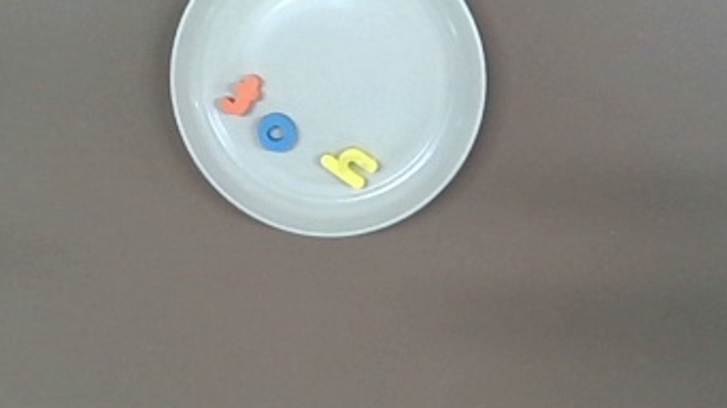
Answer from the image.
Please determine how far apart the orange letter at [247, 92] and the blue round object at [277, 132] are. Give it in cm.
About 3.3 cm
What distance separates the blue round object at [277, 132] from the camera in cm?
About 54.4 cm
